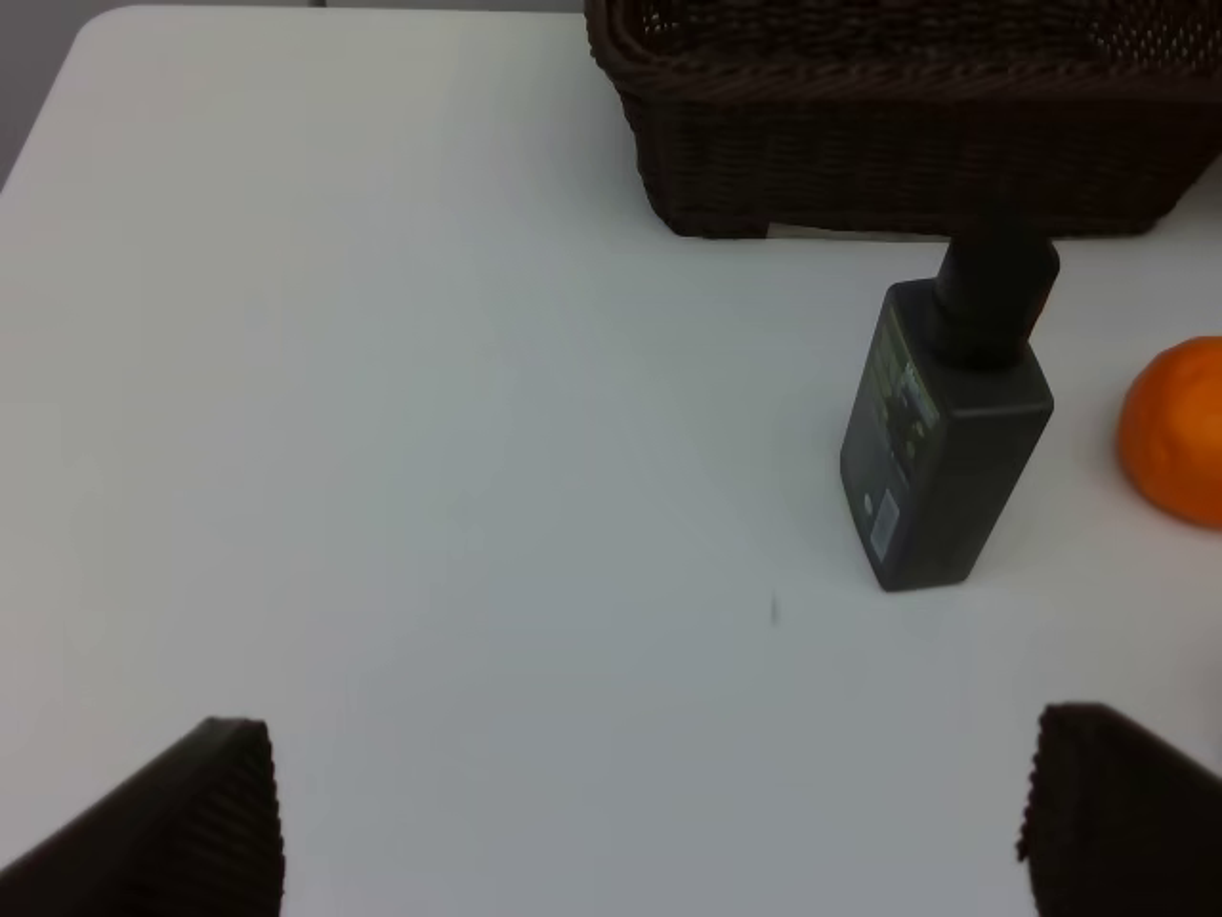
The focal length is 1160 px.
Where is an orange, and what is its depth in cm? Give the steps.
Location: (1169, 440)
Opposite edges: (1169, 350), (1169, 511)
Size in the image = 511 − 350 = 161 px
Actual size ≈ 6.3 cm
Depth = focal length × actual size ÷ size in the image = 1160 × 6.3 ÷ 161 = 45.4 cm
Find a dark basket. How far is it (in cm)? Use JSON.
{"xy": [860, 115], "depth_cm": 47.4}
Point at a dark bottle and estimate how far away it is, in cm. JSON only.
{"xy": [951, 409], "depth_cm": 35.5}
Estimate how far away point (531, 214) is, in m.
0.572
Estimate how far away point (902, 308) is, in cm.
38.4
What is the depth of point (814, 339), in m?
0.520
